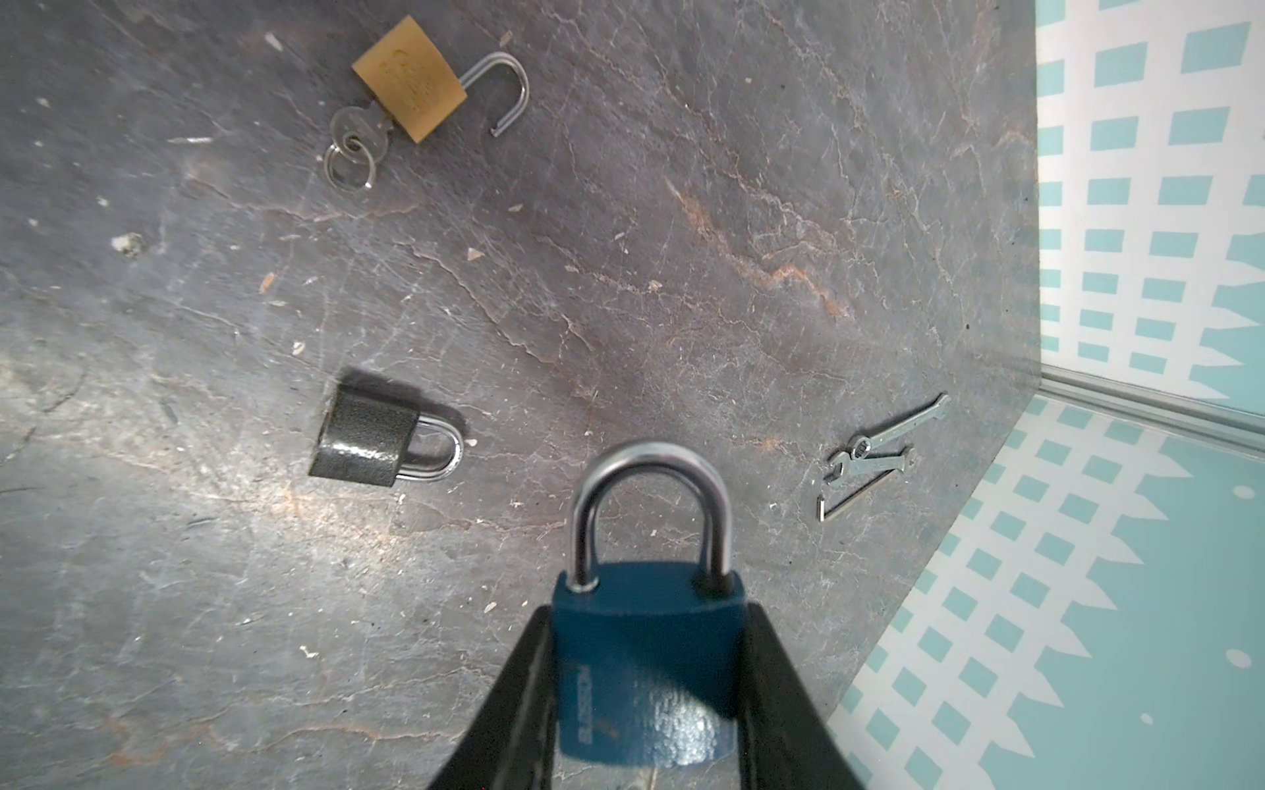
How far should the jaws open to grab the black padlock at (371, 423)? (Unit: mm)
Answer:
Roughly 32 millimeters.
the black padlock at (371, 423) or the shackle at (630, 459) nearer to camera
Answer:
The shackle.
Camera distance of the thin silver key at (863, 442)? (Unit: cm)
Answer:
Roughly 38.3 centimeters.
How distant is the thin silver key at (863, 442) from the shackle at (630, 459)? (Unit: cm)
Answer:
Roughly 35.4 centimeters.
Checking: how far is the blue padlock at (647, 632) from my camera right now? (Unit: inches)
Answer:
Roughly 3.2 inches.
